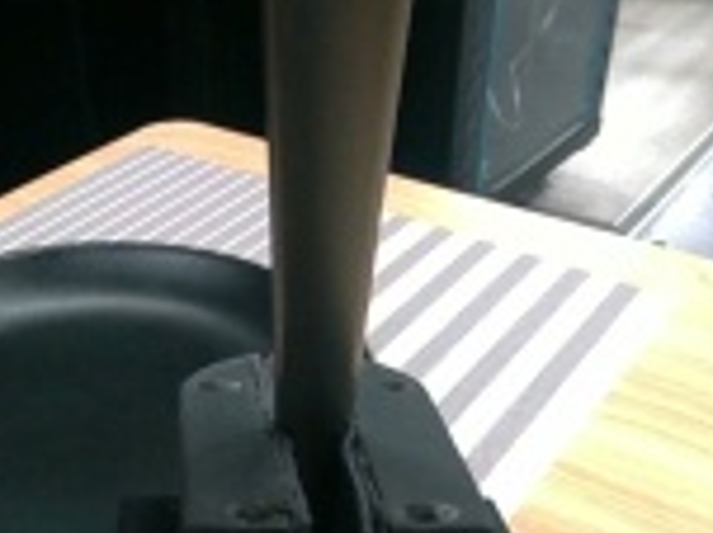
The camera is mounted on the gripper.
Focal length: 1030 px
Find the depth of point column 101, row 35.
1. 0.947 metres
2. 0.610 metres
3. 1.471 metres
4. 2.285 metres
3
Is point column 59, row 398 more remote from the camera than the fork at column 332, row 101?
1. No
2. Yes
2
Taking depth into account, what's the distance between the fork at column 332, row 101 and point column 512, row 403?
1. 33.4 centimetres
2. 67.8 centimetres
1
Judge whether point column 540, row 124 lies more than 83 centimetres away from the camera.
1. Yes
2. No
1
